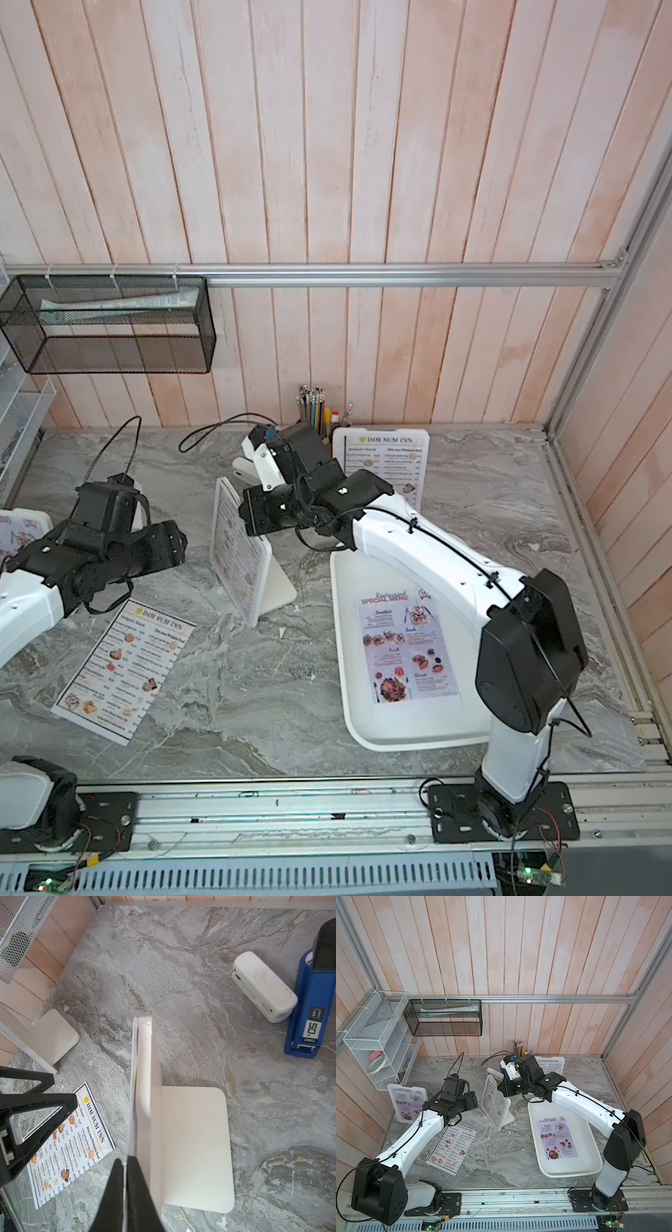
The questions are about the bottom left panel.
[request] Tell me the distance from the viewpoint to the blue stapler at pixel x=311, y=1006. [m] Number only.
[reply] 0.265
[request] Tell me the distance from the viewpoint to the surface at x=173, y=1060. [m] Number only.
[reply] 0.334
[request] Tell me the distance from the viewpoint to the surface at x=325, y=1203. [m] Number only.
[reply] 0.249
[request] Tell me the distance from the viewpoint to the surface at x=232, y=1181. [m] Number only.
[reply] 0.270
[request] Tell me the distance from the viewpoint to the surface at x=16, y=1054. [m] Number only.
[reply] 0.457
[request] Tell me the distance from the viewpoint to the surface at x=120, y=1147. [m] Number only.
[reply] 0.317
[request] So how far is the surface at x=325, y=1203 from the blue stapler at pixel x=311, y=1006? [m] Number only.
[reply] 0.206
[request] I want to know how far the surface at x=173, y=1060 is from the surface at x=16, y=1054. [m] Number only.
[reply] 0.453
